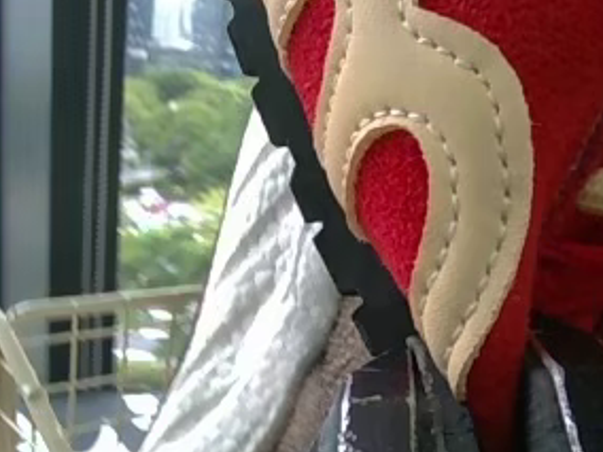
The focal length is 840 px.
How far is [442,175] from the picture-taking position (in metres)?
0.08

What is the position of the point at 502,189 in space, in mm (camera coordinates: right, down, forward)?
(19, -3, 76)

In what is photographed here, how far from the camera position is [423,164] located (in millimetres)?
82

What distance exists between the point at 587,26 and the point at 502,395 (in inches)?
1.37

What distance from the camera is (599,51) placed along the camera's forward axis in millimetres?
76

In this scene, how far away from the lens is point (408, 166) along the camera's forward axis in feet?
0.27

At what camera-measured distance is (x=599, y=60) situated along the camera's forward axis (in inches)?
3.00

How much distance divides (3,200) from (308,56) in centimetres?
66.7

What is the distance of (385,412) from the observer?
0.07 meters

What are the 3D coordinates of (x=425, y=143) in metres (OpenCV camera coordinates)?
(0.012, -0.008, 0.081)

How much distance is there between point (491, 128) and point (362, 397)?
0.03 meters

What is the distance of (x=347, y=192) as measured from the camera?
9.0 centimetres

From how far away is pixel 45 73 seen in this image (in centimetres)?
67.4

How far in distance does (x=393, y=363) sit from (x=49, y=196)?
64.9 cm

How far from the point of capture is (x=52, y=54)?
66.4 centimetres

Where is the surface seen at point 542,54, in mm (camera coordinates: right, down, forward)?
(22, -16, 76)
